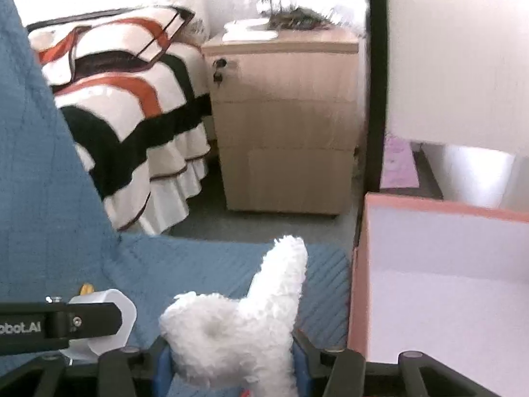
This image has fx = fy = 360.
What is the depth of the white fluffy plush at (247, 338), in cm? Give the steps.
Actual size ≈ 4.4 cm
Opposite edges: (166, 340), (293, 338)
Size in pixels = sqrt((293 - 166)^2 + (340 - 338)^2) = 127 px
Depth = focal length * actual size / size in pixels = 360 * 4.4 / 127 = 12.5 cm
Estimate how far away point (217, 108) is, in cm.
96.5
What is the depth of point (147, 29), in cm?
87.7
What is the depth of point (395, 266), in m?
0.451
